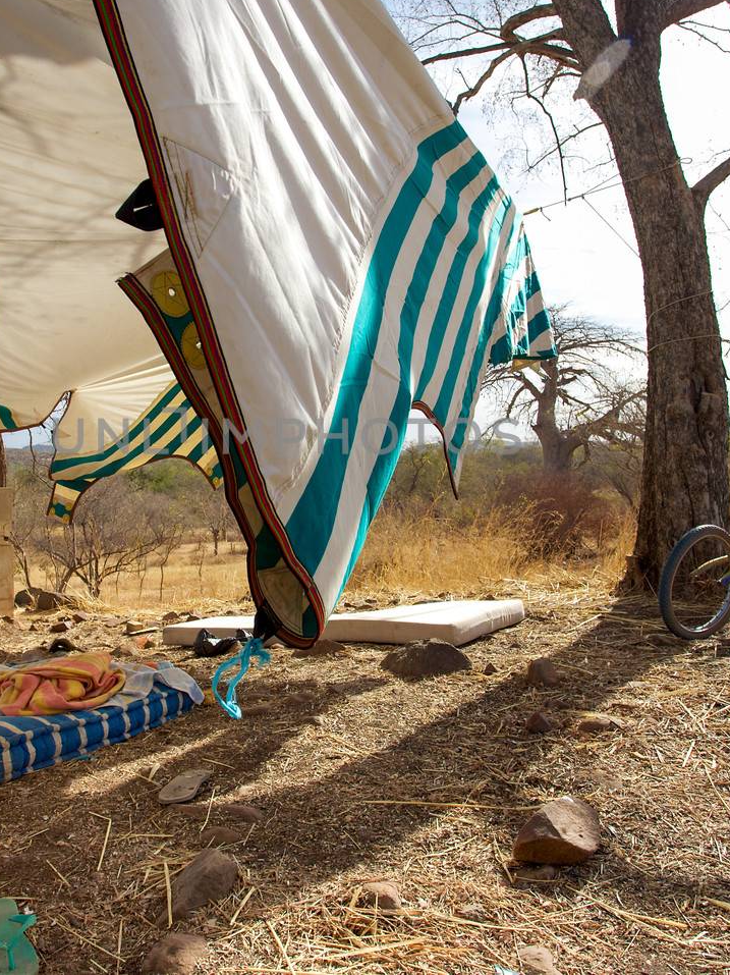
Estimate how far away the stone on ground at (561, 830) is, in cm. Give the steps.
Edges: (515, 838), (600, 838)
Actual size ≈ 22.3 cm
Size in the image = 600 - 515 = 85 px
Focal length ≈ 780 px
Distance from the camera = focal length · actual size / size in the image = 780 · 22.3 / 85 = 204.6 cm
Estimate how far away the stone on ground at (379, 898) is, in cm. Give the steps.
Edges: (355, 892), (402, 898)
Actual size ≈ 11.4 cm
Size in the image = √((402 - 355)² + (898 - 892)²) = 47 px
Distance from the camera = focal length · actual size / size in the image = 780 · 11.4 / 47 = 189.2 cm
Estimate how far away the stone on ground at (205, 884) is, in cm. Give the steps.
Edges: (170, 897), (237, 862)
Actual size ≈ 19.0 cm
Size in the image = √((237 - 170)² + (897 - 862)²) = 76 px
Distance from the camera = focal length · actual size / size in the image = 780 · 19.0 / 76 = 195.0 cm
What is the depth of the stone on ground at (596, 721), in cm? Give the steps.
Edges: (576, 722), (621, 725)
Actual size ≈ 17.5 cm
Size in the image = √((621 - 576)² + (725 - 722)²) = 45 px
Distance from the camera = focal length · actual size / size in the image = 780 · 17.5 / 45 = 303.3 cm
